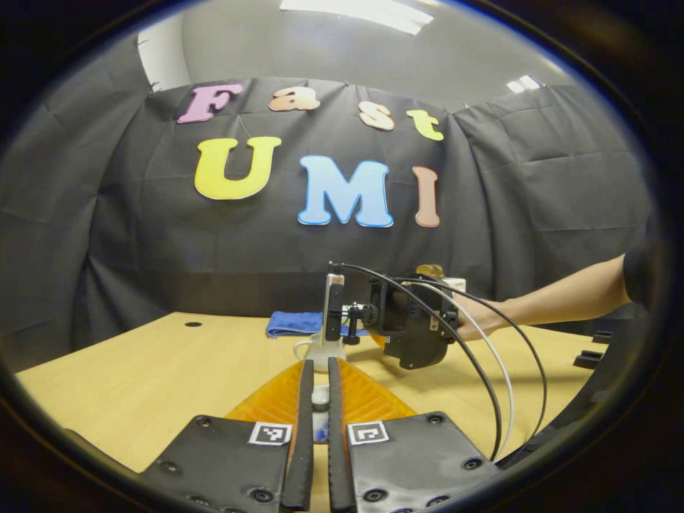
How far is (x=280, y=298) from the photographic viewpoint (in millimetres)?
791

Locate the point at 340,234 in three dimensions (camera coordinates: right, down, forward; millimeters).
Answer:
(-6, -92, 844)

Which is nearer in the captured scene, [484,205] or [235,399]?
[235,399]

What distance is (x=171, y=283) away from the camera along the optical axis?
683 mm

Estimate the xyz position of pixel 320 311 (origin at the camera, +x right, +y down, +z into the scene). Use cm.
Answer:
(-7.8, 23.2, 82.5)

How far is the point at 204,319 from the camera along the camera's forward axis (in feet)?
2.19

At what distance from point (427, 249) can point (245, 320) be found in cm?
80.6

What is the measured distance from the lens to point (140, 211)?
0.63 metres

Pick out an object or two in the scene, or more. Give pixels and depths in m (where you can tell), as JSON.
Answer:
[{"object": "wooden table", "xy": [144, 377], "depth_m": 0.224}, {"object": "small white teapot lid", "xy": [320, 399]}, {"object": "folded blue towel", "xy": [290, 325], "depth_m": 0.620}]

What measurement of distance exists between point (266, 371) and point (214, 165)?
84.9 centimetres

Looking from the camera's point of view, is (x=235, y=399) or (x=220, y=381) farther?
(x=220, y=381)

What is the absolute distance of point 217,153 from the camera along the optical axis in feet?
2.45

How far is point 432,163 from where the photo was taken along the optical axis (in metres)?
1.01

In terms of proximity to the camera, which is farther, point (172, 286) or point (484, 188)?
point (484, 188)

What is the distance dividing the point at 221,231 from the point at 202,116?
2.352ft

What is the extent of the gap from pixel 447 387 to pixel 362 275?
23.66 inches

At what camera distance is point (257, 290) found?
770 millimetres

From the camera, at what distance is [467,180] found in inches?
39.49
